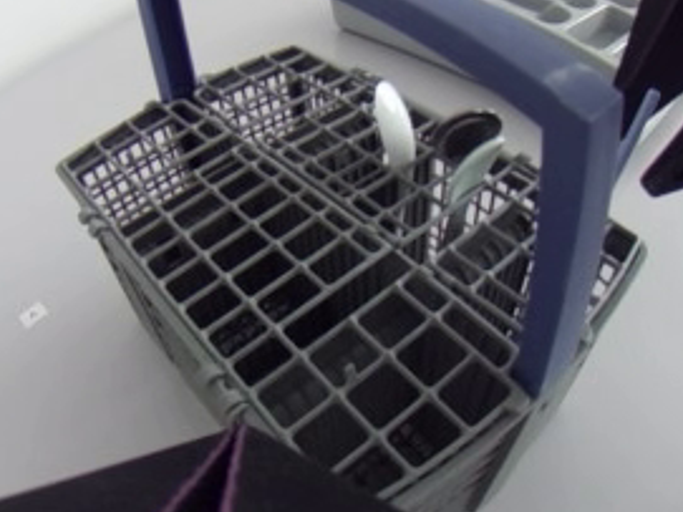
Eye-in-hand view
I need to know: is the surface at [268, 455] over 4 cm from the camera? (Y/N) Y
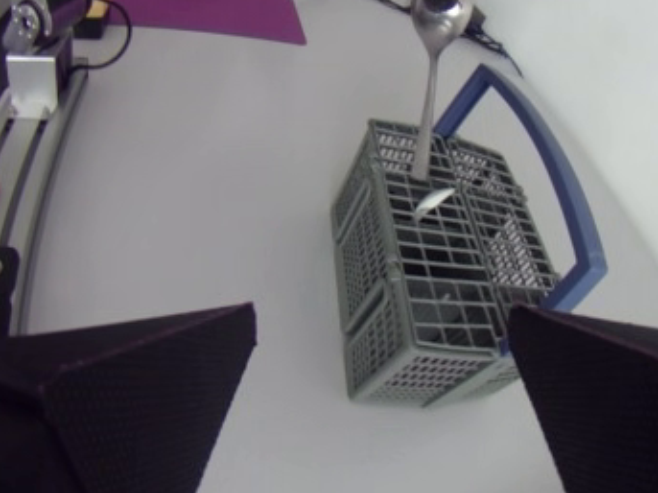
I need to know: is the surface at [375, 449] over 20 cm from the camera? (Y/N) Y
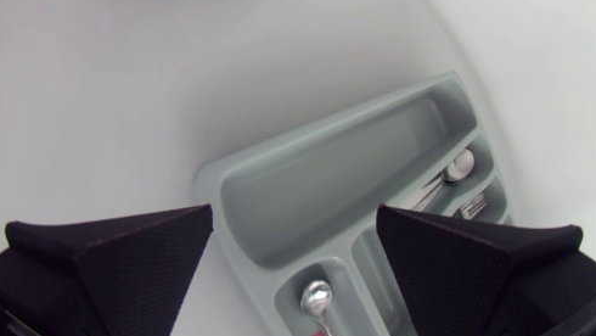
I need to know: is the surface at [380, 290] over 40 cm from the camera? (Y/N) N
